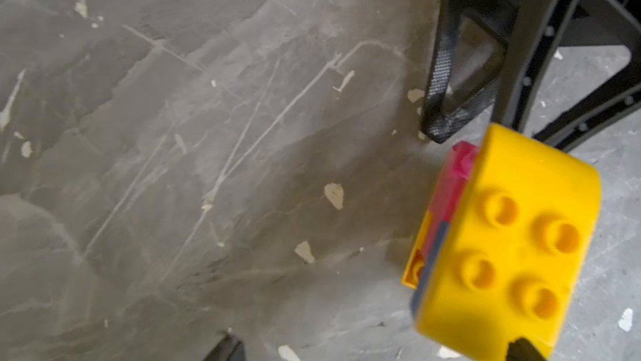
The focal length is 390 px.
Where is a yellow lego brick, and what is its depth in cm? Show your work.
Pixel: (500, 284)
Endpoints: (471, 358), (556, 150)
Apparent size = √((556 - 471)² + (358 - 150)²) = 225 px
Real size ≈ 5.8 cm
Distance from the camera = focal length × real size / apparent size = 390 × 5.8 / 225 = 10.1 cm
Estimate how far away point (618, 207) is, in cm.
20.8
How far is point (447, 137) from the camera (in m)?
0.204
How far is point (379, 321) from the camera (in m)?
0.189
